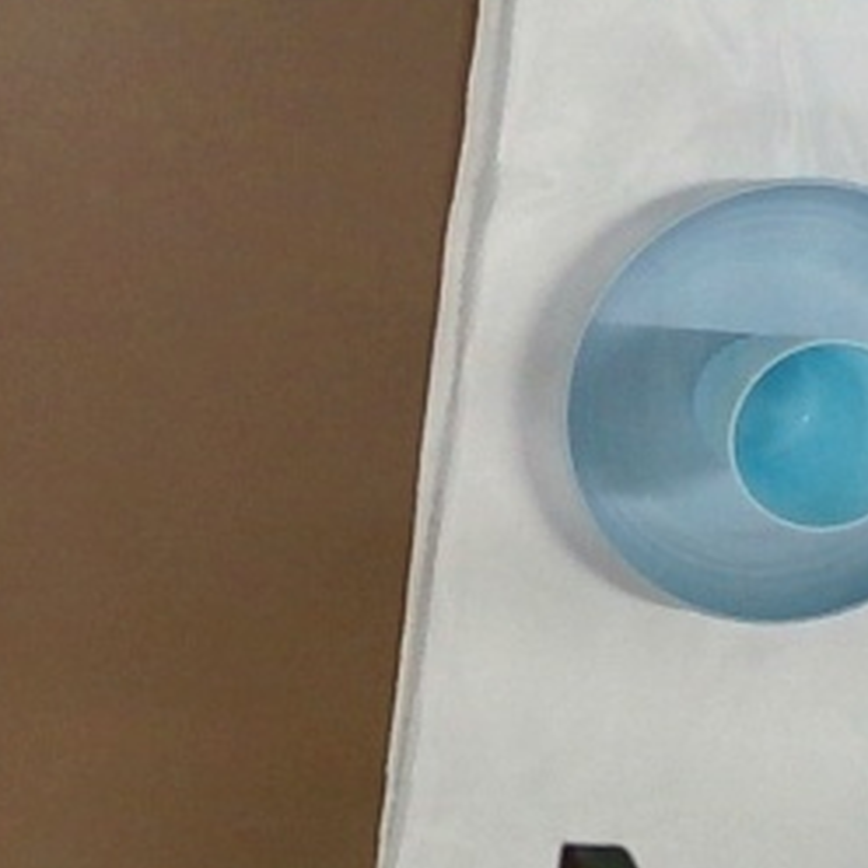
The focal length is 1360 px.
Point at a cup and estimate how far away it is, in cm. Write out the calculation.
Pixel: (817, 421)
Opposite edges: (810, 337), (810, 526)
Size in the image = 526 - 337 = 189 px
Physical size: about 7.9 cm
Distance from the camera = focal length * physical size / size in the image = 1360 * 7.9 / 189 = 56.8 cm
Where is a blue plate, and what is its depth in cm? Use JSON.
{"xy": [803, 257], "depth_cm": 59.7}
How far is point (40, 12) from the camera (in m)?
0.59
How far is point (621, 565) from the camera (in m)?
0.63
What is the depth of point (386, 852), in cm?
65.2
